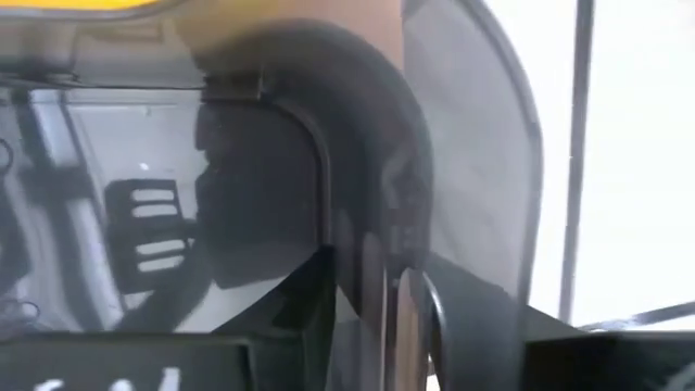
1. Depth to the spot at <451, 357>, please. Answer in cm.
7.8 centimeters
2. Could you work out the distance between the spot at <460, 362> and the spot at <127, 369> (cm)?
6.3 centimeters
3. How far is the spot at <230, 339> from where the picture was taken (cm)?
3.6 centimeters
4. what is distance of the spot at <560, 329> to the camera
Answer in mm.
60 millimeters
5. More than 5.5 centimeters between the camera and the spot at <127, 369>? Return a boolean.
false
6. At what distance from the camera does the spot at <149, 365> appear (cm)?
3.6 centimeters
